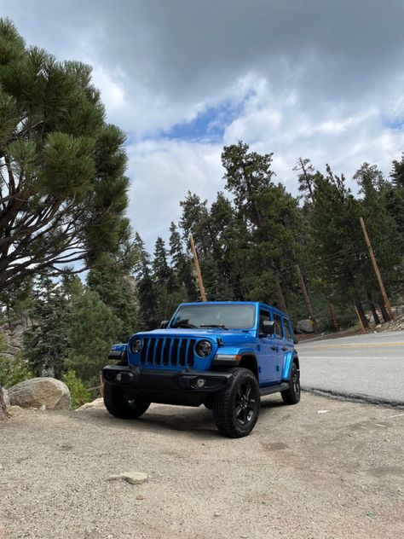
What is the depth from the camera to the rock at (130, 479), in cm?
346.9
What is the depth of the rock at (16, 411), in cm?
644.5
